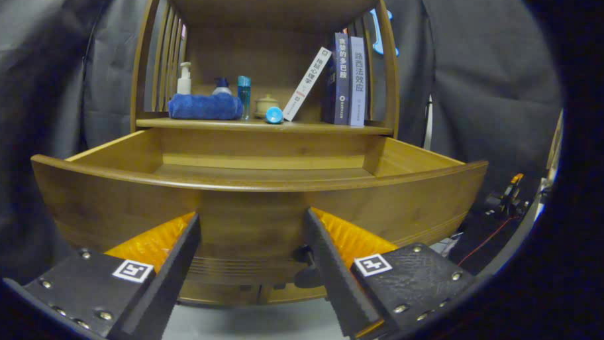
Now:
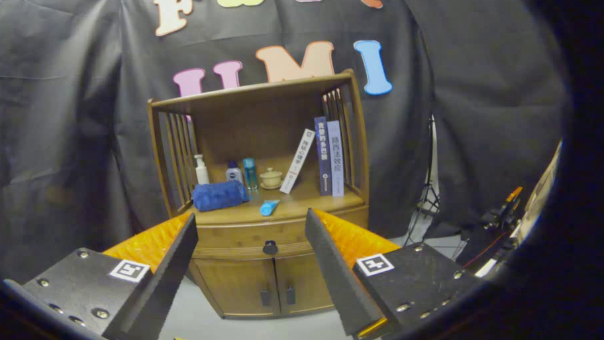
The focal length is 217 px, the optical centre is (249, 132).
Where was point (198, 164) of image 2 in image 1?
[182, 74]
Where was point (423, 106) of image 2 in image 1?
[424, 82]
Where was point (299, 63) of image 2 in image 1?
hidden
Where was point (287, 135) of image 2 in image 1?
[290, 64]
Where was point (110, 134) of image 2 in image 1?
[88, 38]
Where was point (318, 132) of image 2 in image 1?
[337, 49]
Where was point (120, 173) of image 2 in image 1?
[84, 85]
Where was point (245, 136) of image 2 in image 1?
[242, 60]
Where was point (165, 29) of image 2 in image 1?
out of view
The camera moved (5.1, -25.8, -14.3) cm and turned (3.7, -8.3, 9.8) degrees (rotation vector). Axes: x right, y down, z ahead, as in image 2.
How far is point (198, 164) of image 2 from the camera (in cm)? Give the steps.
Same point in image 1: (182, 74)
Lens distortion: too large to triangulate
Estimated depth ≈ 78.8 cm
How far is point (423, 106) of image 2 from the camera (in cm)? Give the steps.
Same point in image 1: (424, 82)
Lens distortion: too large to triangulate
Estimated depth ≈ 84.9 cm
